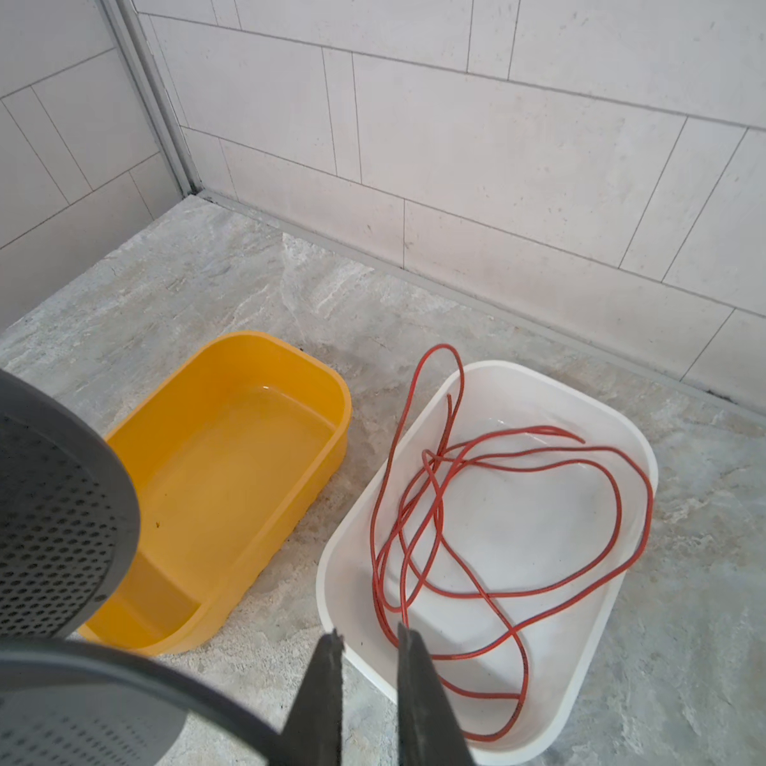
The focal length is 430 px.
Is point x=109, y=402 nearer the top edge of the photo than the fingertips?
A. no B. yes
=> B. yes
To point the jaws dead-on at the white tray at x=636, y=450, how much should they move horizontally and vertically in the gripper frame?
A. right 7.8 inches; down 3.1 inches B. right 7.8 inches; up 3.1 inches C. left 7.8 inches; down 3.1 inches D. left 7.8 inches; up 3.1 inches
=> A. right 7.8 inches; down 3.1 inches
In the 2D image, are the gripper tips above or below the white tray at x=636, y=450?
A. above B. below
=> B. below
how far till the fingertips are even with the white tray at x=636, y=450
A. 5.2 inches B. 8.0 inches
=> B. 8.0 inches
